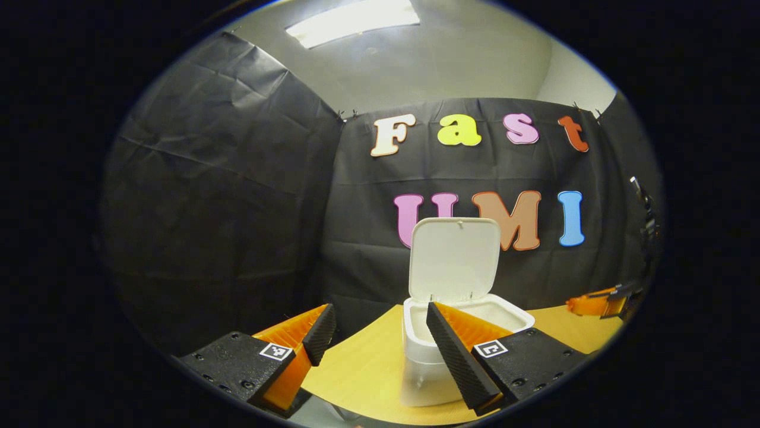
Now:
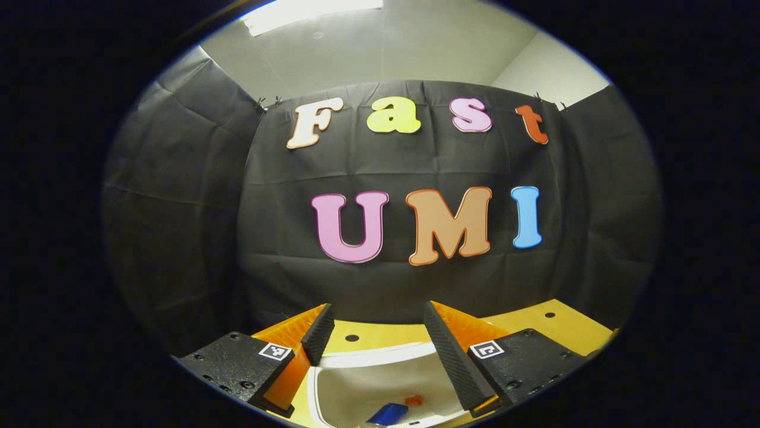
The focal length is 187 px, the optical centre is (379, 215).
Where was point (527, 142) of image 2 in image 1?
[570, 151]
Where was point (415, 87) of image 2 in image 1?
[473, 104]
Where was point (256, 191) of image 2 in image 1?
[344, 190]
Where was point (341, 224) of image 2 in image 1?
[418, 219]
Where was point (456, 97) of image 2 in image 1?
[508, 113]
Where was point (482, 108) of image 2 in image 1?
[529, 122]
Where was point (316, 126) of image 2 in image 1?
[394, 138]
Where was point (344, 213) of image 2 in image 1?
[421, 210]
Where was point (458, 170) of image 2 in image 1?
[513, 177]
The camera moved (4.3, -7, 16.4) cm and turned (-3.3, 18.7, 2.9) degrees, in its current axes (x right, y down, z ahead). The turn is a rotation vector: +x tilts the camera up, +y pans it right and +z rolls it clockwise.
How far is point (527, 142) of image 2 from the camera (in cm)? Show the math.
Same point in image 1: (570, 151)
Lens distortion: too large to triangulate
Estimated depth ~ 58.4 cm
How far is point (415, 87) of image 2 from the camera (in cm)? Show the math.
Same point in image 1: (473, 104)
Lens distortion: too large to triangulate
Estimated depth ~ 70.4 cm
